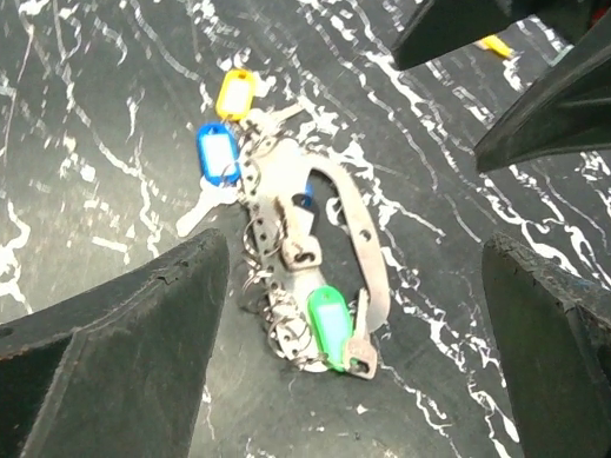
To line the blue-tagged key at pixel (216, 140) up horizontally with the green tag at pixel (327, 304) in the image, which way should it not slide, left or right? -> Left.
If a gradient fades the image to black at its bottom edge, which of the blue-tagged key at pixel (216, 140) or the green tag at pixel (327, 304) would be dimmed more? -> The green tag.
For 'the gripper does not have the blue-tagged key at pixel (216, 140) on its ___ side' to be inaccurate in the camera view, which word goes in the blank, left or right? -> Left.
